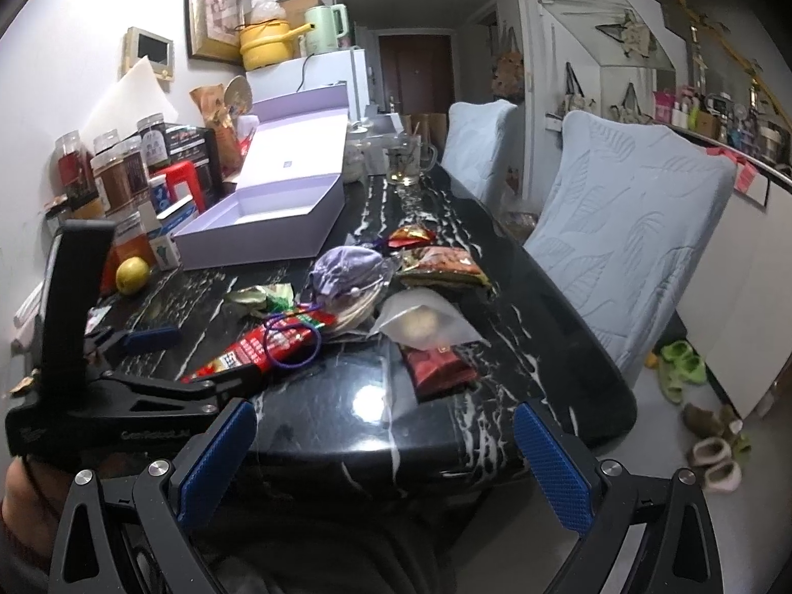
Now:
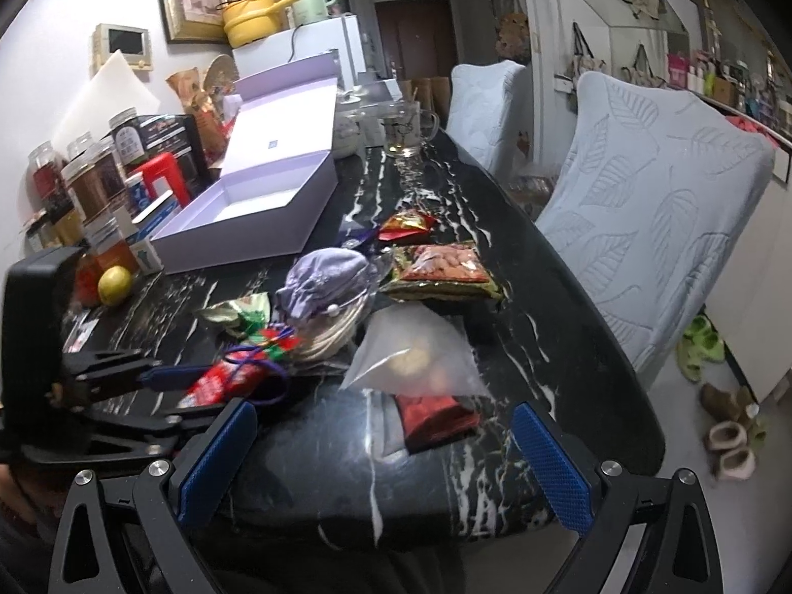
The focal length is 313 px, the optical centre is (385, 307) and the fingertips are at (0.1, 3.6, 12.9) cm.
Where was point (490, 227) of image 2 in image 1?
[481, 243]
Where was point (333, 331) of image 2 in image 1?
[354, 308]
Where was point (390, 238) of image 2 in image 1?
[398, 245]
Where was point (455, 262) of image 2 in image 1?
[454, 259]
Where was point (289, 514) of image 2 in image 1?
[315, 454]
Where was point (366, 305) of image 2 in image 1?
[381, 291]
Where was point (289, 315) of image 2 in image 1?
[319, 293]
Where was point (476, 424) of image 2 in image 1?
[474, 378]
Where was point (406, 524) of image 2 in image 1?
[420, 458]
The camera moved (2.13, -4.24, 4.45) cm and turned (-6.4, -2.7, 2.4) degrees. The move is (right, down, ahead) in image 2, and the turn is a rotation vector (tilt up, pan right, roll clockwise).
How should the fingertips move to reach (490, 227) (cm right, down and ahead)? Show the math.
Match in image 1: (481, 243)
Lens distortion: small
Corrected for the turn = (481, 243) rotated by (6.4, 2.7, -2.4) degrees = (497, 200)
Shift in y = 200 − 227 = -27 px
Pixels from centre = 200 − 307 = -107 px
Depth = (focal length × move down − pixels from centre × move ahead) ÷ shift = (313 × (-4.24) − (-107) × 4.45) ÷ (-27) = (-1327.12 − (-476.15)) ÷ (-27) = -850.97 ÷ (-27) = 31.5 cm
Right of the camera ≈ 11.3 cm
Down from the camera ≈ -8.6 cm
Offset = (right, down, depth) − fingertips = (11.3, -8.6, 31.5) − (0.1, 3.6, 12.9) = (11.2, -12.2, 18.6) cm
Would the fingertips close on that exact spot? no
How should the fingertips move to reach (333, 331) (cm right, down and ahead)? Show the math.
Match in image 1: (354, 308)
Lens distortion: small
Corrected for the turn = (354, 308) rotated by (6.4, 2.7, -2.4) degrees = (368, 274)
Shift in y = 274 − 331 = -57 px
Pixels from centre = 274 − 307 = -33 px
Depth = (focal length × move down − pixels from centre × move ahead) ÷ shift = (313 × (-4.24) − (-33) × 4.45) ÷ (-57) = (-1327.12 − (-146.85)) ÷ (-57) = -1180.27 ÷ (-57) = 20.7 cm
Right of the camera = (x − centre x) × depth ÷ focal length = (333 − 385) × 20.7 ÷ 313 = -3.4 cm
Down from the camera = (y − centre y) × depth ÷ focal length = (331 − 307) × 20.7 ÷ 313 = 1.6 cm
Offset = (right, down, depth) − fingertips = (-3.4, 1.6, 20.7) − (0.1, 3.6, 12.9) = (-3.5, -2.0, 7.8) cm
Would the fingertips close on that exact spot? no
